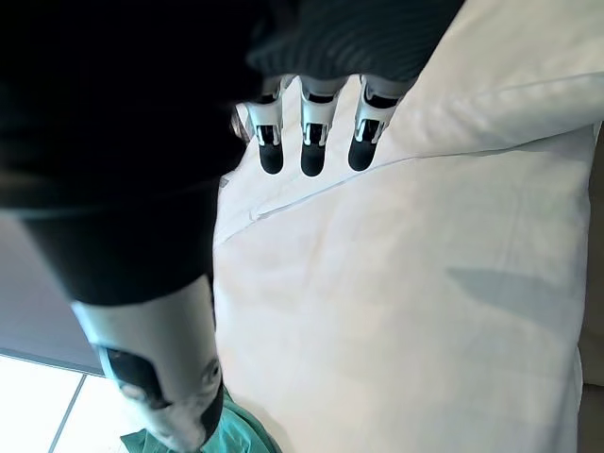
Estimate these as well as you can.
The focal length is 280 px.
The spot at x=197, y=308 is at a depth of 6.5 centimetres.
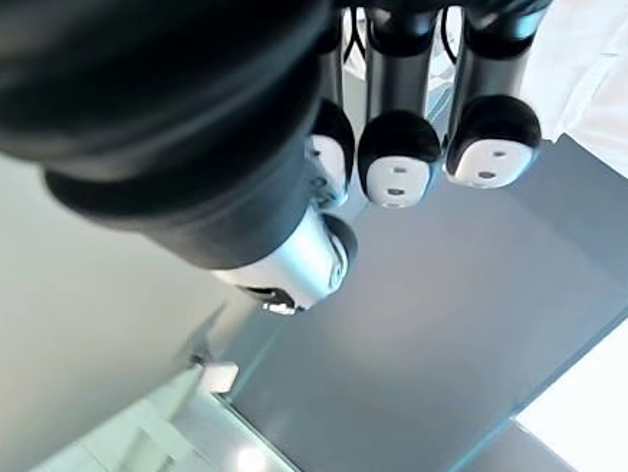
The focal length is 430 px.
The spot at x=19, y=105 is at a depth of 5.1 centimetres.
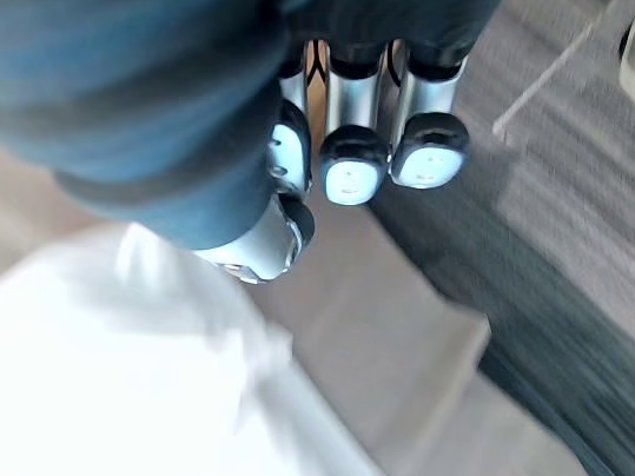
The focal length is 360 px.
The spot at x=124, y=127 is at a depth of 4.7 centimetres.
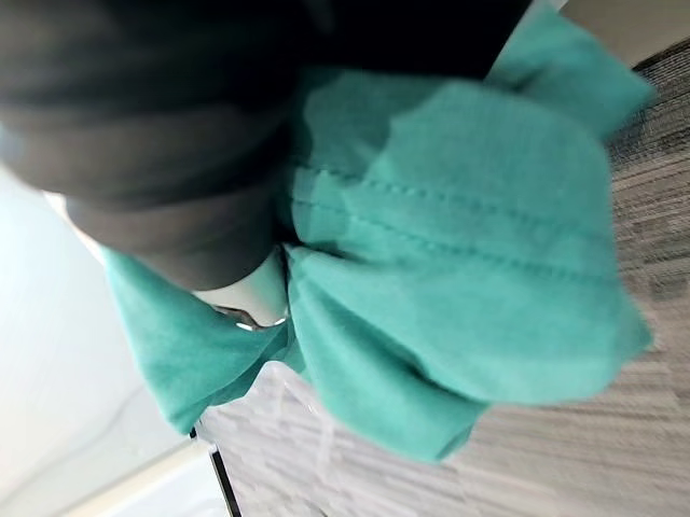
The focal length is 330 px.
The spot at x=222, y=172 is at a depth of 7.6 centimetres.
